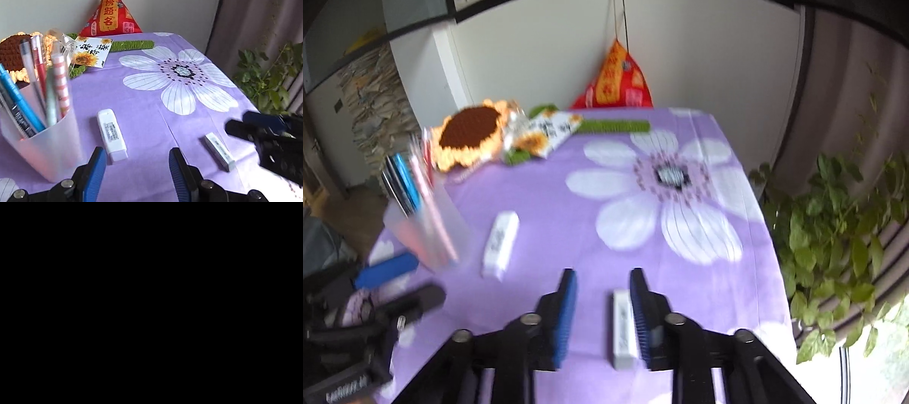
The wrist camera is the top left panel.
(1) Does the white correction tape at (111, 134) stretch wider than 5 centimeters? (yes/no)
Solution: No.
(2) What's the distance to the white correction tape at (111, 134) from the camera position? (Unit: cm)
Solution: ~20.6 centimeters.
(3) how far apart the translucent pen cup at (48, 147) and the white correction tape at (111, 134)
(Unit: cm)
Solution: ~9.2 centimeters.
